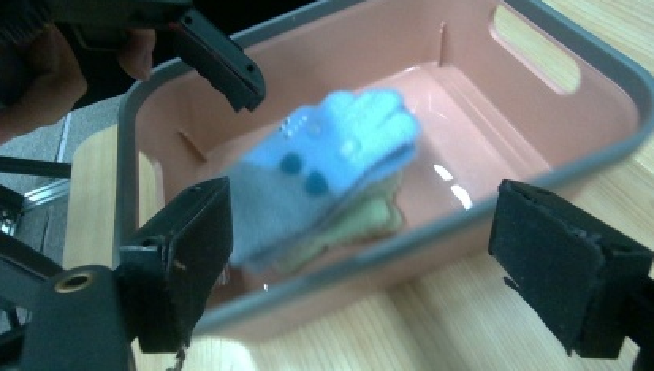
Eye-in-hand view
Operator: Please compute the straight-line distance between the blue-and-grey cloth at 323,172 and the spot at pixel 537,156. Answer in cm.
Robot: 16.1 cm
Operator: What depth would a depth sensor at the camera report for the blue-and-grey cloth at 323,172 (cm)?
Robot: 18.6 cm
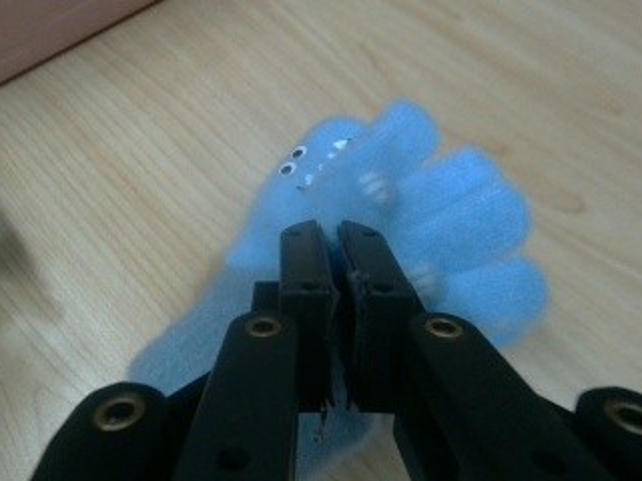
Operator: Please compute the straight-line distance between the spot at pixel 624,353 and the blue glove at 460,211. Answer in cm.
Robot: 8.4 cm
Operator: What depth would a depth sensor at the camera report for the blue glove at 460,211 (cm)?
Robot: 17.7 cm
